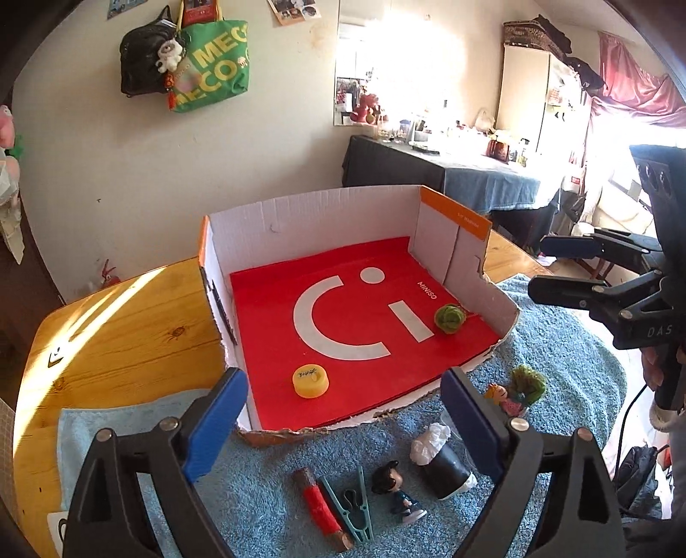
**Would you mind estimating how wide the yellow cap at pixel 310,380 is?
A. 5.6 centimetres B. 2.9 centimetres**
B

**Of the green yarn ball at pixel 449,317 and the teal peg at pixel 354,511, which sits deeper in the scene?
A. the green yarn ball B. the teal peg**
A

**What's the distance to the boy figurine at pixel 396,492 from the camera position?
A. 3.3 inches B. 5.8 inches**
B

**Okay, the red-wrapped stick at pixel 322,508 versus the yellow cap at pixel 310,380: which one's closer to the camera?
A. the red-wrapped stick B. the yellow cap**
A

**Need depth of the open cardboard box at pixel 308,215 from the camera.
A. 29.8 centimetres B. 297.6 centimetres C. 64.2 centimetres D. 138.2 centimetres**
A

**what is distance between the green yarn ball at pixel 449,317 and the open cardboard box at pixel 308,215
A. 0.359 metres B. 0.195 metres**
B

